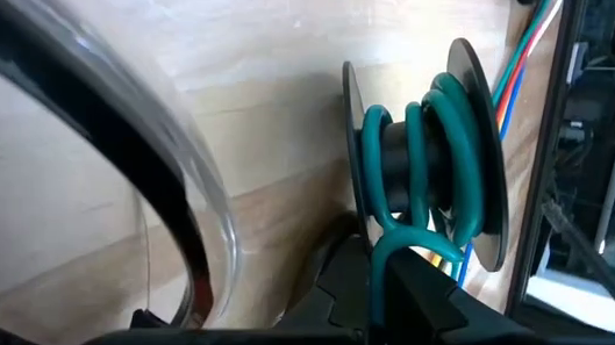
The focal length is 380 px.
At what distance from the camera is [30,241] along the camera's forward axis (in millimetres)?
66

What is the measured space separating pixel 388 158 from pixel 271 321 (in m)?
0.06

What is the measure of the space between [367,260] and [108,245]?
0.176 feet

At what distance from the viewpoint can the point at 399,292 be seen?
0.239 ft

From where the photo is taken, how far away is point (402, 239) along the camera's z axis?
0.289ft

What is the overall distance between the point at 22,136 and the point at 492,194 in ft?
0.32

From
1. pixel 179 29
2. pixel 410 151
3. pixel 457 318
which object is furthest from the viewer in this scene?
pixel 410 151

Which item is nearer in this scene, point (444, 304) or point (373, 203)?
point (444, 304)

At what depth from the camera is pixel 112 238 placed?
76 millimetres

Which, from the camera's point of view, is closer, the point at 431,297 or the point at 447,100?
the point at 431,297

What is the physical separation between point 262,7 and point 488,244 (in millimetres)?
85

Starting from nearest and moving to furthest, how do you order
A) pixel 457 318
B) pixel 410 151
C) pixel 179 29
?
pixel 457 318 → pixel 179 29 → pixel 410 151

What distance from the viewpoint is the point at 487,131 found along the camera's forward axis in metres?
0.09

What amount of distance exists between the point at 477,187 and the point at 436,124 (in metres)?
0.02

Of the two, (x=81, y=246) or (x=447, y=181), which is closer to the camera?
(x=81, y=246)

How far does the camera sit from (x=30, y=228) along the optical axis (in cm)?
6.5

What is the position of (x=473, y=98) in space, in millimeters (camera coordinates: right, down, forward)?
(43, -19, 95)

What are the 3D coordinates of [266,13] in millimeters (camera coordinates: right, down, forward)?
(-10, -39, 93)

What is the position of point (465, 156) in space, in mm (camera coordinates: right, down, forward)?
(39, -4, 90)

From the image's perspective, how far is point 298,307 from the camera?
6.3 centimetres

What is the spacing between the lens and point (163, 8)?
0.08m

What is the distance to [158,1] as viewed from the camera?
0.07 meters
